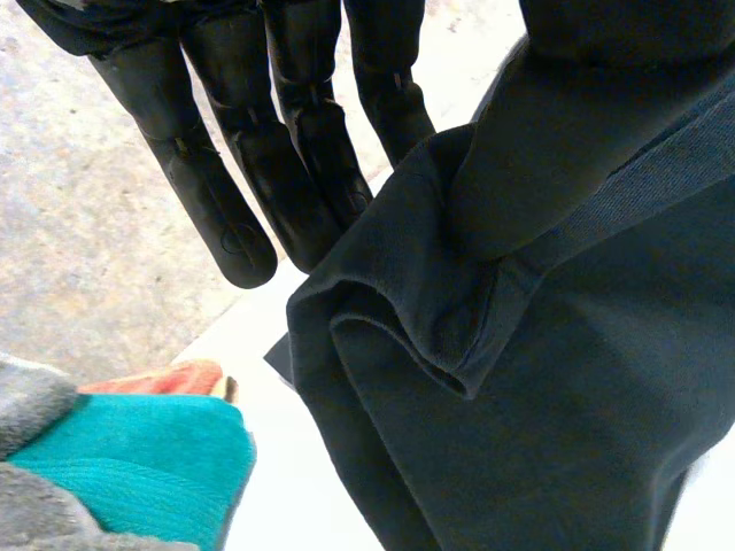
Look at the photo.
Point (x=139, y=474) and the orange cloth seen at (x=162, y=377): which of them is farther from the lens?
The orange cloth seen at (x=162, y=377).
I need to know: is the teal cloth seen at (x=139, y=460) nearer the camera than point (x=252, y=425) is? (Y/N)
Y.
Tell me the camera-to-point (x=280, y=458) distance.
~0.306 m.
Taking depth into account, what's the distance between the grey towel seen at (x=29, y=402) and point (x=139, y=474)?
~0.088 m.
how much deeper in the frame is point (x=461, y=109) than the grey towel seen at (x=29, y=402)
~0.472 m.
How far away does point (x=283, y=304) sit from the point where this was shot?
~0.533 m.
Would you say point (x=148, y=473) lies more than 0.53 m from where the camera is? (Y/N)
N.
